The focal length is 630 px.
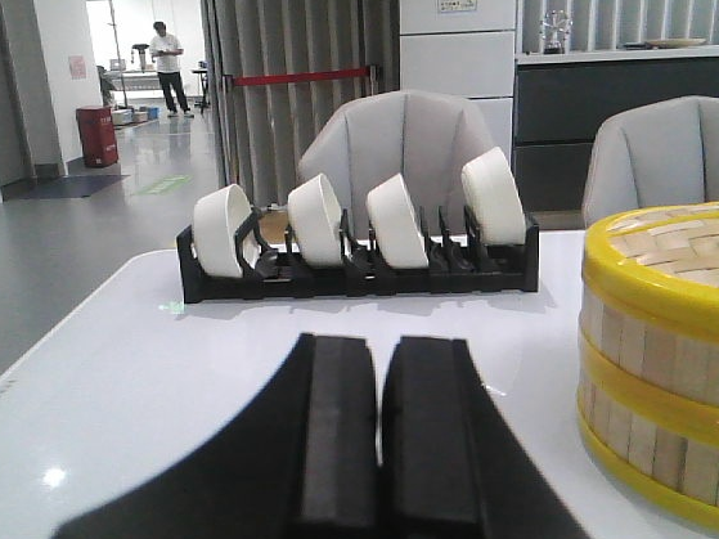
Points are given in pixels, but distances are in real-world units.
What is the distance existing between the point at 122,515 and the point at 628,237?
1.314 feet

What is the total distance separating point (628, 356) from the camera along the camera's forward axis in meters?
0.38

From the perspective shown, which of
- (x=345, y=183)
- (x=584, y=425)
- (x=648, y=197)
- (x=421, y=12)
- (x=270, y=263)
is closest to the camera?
(x=584, y=425)

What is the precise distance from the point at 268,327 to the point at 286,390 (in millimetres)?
563

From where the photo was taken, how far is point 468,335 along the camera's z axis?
620 mm

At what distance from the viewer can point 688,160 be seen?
3.490 feet

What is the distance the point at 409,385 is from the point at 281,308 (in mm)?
604

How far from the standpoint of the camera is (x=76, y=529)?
0.07m

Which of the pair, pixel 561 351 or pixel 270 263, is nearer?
pixel 561 351

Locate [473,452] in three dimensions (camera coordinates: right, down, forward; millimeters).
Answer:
(17, 27, 94)

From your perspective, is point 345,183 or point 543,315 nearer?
point 543,315

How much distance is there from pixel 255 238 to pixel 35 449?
1.251 feet

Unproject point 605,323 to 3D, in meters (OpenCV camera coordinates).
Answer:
(0.154, 0.034, 0.395)

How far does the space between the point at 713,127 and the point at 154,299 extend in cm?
94.2

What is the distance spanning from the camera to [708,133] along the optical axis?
1065mm

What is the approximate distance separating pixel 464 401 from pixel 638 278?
0.964ft

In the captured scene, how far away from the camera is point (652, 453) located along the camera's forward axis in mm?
378

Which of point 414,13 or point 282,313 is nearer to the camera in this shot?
point 282,313

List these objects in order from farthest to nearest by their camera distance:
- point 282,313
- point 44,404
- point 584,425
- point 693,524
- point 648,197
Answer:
point 648,197, point 282,313, point 44,404, point 584,425, point 693,524

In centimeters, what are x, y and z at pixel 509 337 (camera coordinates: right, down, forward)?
(14.6, 6.6, 61.0)

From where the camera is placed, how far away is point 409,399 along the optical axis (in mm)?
107

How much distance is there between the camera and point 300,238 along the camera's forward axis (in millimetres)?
726

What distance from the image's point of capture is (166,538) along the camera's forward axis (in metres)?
0.07
